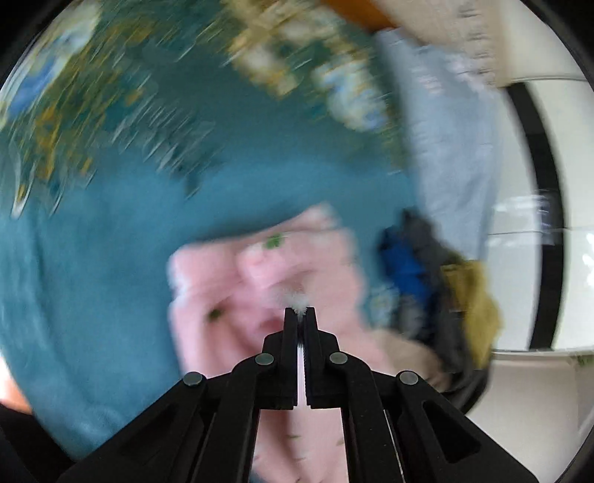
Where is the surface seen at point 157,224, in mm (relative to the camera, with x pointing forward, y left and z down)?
(149, 103, -24)

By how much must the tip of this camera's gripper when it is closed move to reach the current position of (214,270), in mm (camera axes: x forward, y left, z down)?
(26, 57, -25)

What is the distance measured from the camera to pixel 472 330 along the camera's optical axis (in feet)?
1.17

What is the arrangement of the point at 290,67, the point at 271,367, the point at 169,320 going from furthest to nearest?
1. the point at 290,67
2. the point at 169,320
3. the point at 271,367

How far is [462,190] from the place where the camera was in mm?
574

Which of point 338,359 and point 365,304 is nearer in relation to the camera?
point 338,359

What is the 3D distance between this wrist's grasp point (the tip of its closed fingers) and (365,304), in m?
0.22

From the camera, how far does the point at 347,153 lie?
0.31 m

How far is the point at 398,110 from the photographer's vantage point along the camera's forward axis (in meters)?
0.48

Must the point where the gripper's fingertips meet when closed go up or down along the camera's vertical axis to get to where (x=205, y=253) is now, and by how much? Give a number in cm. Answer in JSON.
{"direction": "up", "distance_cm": 3.7}

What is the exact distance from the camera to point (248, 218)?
0.20m

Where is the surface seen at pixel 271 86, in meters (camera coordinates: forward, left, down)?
(0.224, 0.028, -0.209)

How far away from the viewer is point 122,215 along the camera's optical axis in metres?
0.13

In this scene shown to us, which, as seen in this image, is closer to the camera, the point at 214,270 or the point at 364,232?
the point at 214,270

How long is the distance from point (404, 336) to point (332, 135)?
0.36m

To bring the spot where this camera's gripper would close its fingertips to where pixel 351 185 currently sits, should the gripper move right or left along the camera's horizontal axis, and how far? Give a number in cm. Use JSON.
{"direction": "right", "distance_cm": 8.0}

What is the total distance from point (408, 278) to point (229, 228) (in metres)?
0.34

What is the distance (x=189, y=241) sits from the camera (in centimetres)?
16.6

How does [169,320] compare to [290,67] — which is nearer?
[169,320]

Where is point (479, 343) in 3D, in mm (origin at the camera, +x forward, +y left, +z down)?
(355, -408, 192)

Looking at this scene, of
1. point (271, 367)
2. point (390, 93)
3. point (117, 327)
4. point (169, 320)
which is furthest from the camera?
point (390, 93)

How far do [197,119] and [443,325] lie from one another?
1.707 ft

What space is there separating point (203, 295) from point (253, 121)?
179 mm

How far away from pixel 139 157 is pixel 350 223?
0.855ft

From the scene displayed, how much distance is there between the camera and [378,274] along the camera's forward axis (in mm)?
352

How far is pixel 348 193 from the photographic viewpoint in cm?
30.4

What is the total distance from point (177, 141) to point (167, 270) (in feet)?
0.35
